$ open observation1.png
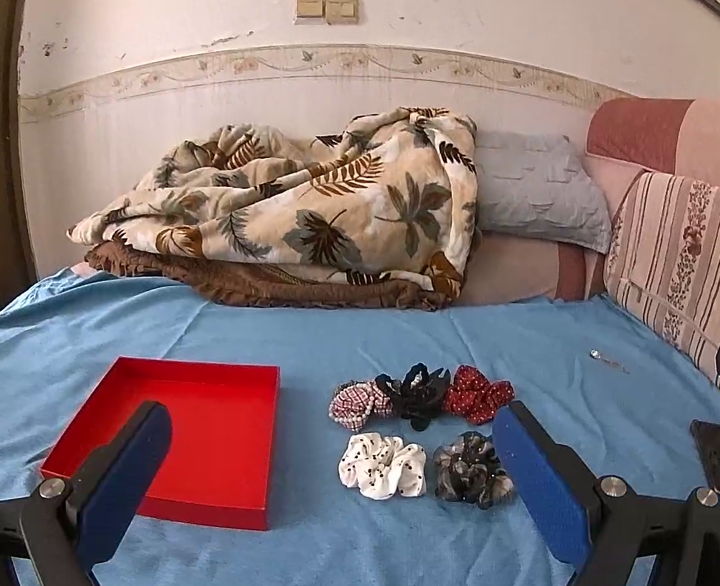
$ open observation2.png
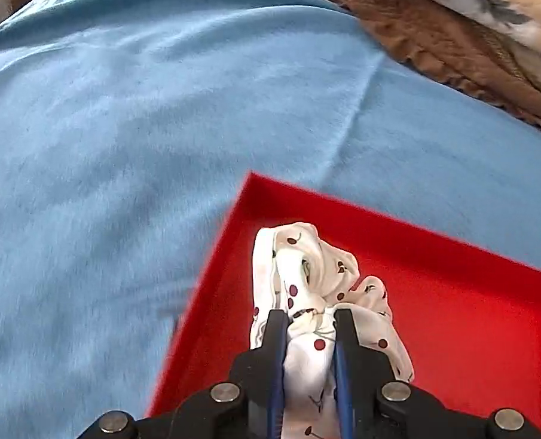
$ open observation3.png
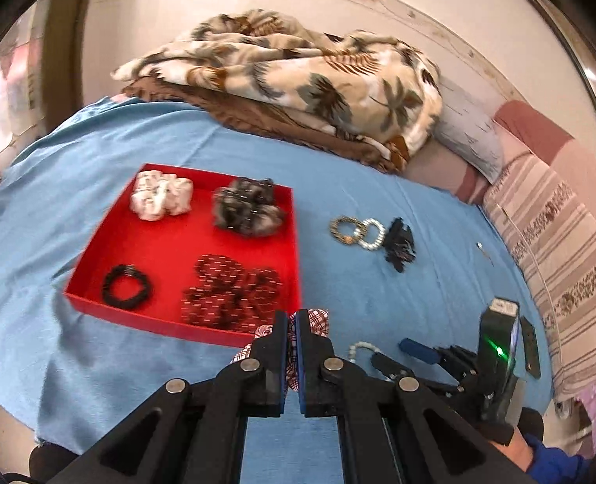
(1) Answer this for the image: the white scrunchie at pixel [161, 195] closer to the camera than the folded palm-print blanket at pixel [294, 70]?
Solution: Yes
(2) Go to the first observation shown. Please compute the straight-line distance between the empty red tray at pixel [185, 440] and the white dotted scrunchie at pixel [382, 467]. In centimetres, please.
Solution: 22.4 cm
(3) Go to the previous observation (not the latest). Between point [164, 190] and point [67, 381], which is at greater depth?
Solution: Point [164, 190]
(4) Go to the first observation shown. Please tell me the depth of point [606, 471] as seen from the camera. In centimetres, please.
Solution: 35.3 cm
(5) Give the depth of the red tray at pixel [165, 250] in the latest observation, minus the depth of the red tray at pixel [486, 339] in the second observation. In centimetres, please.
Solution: 6.4 cm
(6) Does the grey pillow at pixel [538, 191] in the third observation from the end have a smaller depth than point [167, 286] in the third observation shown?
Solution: No
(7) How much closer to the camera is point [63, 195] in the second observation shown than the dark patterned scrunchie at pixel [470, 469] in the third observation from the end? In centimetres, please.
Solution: 12.0 cm
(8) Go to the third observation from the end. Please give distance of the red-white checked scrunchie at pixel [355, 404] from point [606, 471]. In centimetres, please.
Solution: 32.2 cm
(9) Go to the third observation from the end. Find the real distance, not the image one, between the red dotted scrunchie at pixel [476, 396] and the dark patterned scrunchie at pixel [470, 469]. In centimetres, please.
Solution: 14.3 cm
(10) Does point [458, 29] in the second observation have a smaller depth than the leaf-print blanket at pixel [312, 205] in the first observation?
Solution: Yes
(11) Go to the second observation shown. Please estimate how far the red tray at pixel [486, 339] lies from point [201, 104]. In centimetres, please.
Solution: 26.8 cm
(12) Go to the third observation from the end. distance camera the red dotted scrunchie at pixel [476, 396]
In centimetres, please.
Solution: 46.5 cm
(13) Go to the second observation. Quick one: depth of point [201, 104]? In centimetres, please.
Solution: 28.3 cm
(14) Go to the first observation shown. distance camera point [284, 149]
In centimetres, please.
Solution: 90.9 cm
